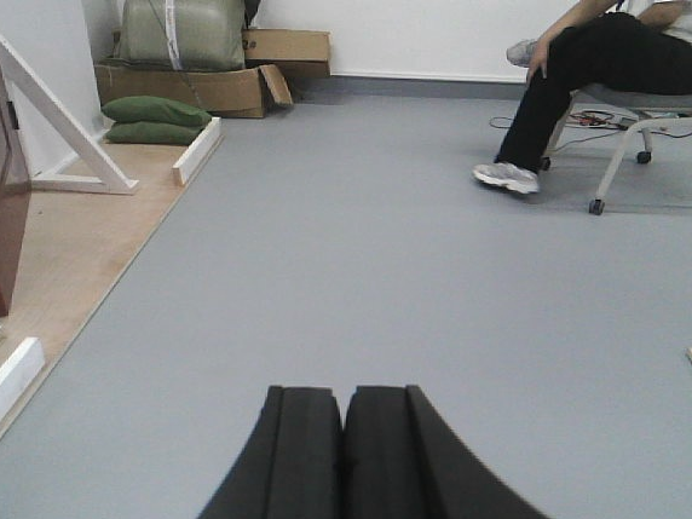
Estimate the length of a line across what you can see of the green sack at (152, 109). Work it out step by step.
Physical span ~ 47.1 cm
Opposite edges: (103, 107), (207, 113)
Apparent span = sqrt((207 - 103)**2 + (113 - 107)**2) = 104 px
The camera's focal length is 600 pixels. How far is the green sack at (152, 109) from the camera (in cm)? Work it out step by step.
Depth = focal length * physical span / apparent span = 600 * 47.1 / 104 = 271.7 cm
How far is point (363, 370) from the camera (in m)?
1.517
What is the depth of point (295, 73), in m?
3.438
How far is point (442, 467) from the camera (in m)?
0.111
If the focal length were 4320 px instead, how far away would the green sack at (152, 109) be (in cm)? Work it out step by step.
Depth = focal length * physical span / apparent span = 4320 * 47.1 / 104 = 1956.5 cm
